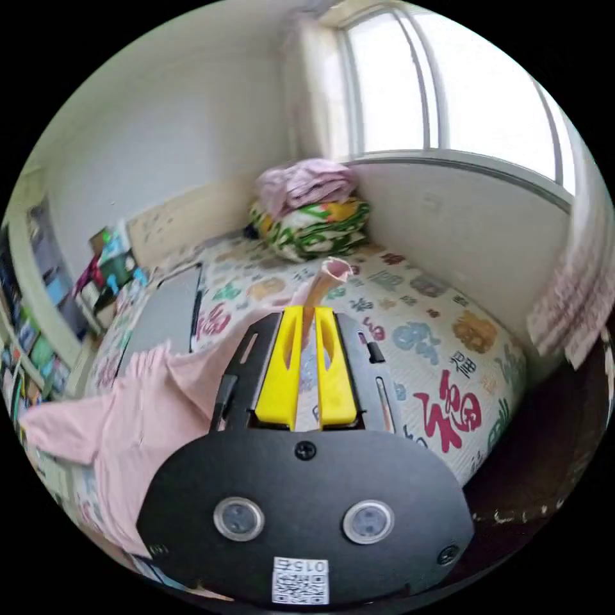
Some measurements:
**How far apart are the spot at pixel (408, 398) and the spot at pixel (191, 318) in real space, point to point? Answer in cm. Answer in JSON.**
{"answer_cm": 91.6}

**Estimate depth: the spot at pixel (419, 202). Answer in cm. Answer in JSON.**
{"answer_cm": 67.7}

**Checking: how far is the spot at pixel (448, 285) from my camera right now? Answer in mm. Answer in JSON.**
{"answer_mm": 698}

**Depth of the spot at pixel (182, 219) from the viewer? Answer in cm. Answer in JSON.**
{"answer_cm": 154.4}

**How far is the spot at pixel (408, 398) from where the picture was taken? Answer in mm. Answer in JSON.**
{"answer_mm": 399}

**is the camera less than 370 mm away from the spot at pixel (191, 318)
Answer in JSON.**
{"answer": false}

